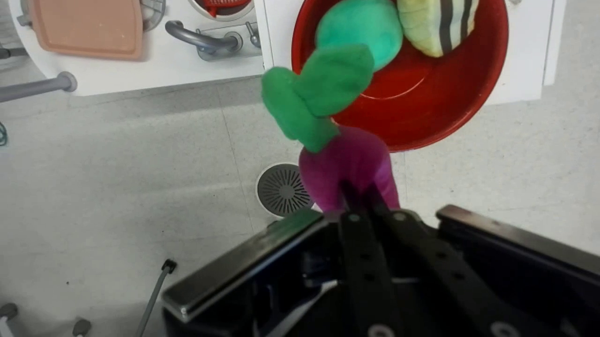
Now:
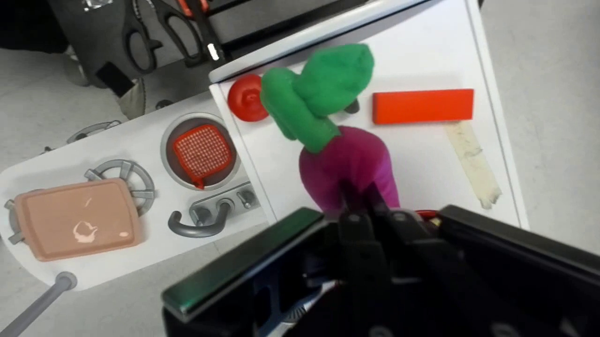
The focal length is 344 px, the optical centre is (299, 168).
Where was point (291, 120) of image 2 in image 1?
moved
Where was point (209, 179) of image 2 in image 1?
[223, 10]
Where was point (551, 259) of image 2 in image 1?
on the gripper
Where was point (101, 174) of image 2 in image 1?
out of view
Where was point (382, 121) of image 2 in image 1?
out of view
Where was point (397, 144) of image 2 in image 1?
out of view
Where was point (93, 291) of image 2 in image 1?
[104, 133]
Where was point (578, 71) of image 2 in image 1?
out of view
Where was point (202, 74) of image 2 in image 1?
out of view
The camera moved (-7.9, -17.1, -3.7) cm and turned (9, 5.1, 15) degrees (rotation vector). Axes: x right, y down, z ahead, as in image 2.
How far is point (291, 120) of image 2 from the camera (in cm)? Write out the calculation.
In image 1: it moved, so can't triangulate
Depth: about 16.7 cm
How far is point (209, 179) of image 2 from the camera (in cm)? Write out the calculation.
In image 1: (223, 10)
Lens distortion: small
Corrected for the turn = (223, 10) rotated by (-9, -5.1, -15) degrees = (164, 95)
Disparity in y = 95 - 179 = -84 px
Pixels from centre = 95 - 168 = -73 px
Depth = (focal length * move down - pixels from centre * move ahead) / disparity = (344 * (-17.1) - (-73) * (-3.7)) / (-84) = (-5882.4 - 270.1) / (-84) = -6152.5 / (-84) = 73.2 cm
